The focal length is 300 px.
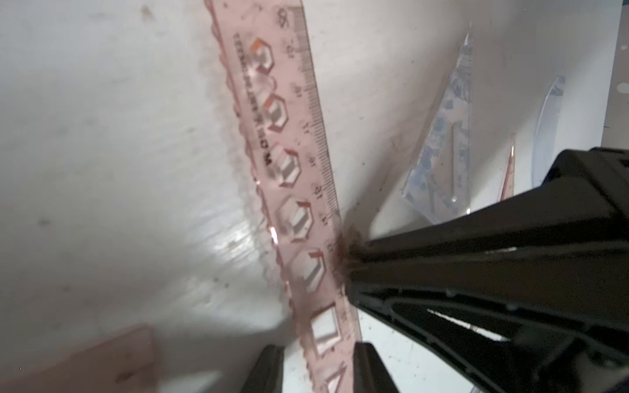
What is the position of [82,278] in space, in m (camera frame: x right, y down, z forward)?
(-0.048, 0.016, 0.062)

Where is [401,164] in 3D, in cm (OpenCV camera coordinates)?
(3.7, -1.3, 12.5)

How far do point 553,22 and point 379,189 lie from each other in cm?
22.1

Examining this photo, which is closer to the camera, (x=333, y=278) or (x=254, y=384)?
(x=254, y=384)

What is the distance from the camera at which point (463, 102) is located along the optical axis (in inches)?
5.91

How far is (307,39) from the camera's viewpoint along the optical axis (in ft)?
0.277

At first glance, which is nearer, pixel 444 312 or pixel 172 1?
pixel 172 1

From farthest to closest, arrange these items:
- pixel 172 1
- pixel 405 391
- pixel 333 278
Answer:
1. pixel 405 391
2. pixel 333 278
3. pixel 172 1

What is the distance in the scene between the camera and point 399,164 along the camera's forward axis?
12.4 centimetres

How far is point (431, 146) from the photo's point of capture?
0.138m

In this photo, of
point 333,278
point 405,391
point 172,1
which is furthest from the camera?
point 405,391

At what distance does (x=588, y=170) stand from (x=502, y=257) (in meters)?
0.046

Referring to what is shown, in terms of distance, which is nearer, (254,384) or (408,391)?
(254,384)

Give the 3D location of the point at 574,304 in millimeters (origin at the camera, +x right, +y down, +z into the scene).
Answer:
(65, 25, 74)

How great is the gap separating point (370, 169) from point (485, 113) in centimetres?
10.2

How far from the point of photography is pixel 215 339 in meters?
0.085

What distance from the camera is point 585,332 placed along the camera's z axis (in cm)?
7.6

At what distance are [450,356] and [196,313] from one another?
0.289ft

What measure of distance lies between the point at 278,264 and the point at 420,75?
9.1 cm

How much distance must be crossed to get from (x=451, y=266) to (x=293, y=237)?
4.8 cm

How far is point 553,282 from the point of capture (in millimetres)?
79

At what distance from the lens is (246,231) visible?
0.277 feet

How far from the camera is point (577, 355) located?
8.5cm
